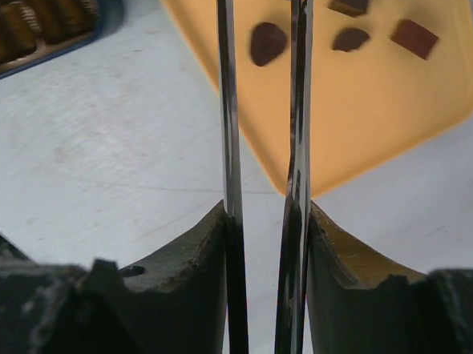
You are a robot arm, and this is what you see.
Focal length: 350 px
To get closer to the brown gridded insert seen at 7,15, which way should the gripper slide sideways in the camera's view, left or right?
left
When adding a border on one side to centre the brown gridded insert seen at 7,15, which side gets the border, right or left?
left
